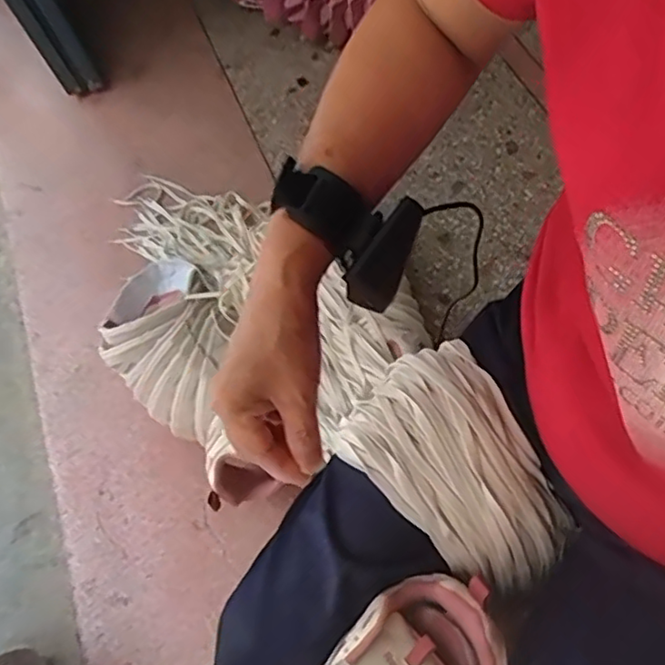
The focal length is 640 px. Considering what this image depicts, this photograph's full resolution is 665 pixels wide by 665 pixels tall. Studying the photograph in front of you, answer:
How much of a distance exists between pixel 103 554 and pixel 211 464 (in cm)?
27.1

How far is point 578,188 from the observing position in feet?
0.793

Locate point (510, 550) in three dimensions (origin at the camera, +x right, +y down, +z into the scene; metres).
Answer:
(0.129, 0.158, 0.446)

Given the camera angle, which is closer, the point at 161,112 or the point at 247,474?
the point at 247,474

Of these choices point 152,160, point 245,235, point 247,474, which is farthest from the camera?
point 152,160

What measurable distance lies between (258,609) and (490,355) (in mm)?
262

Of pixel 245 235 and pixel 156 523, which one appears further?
pixel 245 235

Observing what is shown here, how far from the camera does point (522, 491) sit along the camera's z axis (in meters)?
0.437

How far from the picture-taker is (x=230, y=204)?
49.08 inches

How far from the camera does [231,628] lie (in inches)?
19.43

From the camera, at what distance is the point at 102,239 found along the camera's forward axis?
136.9 centimetres

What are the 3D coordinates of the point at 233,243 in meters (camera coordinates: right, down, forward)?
(-0.171, -0.156, 1.195)

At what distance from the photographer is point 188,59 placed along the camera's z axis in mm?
1564

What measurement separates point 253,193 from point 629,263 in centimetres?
124.5

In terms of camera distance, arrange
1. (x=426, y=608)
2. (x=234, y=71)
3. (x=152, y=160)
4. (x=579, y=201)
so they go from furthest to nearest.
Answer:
(x=234, y=71)
(x=152, y=160)
(x=426, y=608)
(x=579, y=201)

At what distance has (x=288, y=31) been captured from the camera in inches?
59.68

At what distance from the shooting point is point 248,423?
38.1 cm

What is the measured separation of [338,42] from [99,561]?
1168 millimetres

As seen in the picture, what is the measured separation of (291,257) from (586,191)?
0.578 ft

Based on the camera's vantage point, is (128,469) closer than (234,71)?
Yes

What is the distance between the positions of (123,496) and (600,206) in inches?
37.51

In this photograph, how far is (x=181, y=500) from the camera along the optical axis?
1006mm

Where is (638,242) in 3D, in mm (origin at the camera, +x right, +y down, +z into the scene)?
(108, -32, 217)
